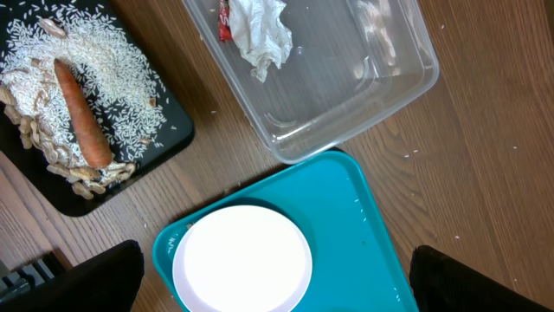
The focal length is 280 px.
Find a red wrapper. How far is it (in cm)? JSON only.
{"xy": [226, 37], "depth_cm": 32.1}
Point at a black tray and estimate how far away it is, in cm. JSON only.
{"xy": [53, 185], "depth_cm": 33.2}
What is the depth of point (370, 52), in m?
0.365
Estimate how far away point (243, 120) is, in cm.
36.1
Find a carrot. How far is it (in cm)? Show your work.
Pixel: (91, 139)
Opposite edges: (60, 61), (102, 167)
Size in the image = √((102 - 60)² + (167 - 61)²) = 114 px
Real size ≈ 12.7 cm
Depth = focal length · real size / size in the image = 280 · 12.7 / 114 = 31.2 cm
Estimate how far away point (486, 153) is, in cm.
41.7
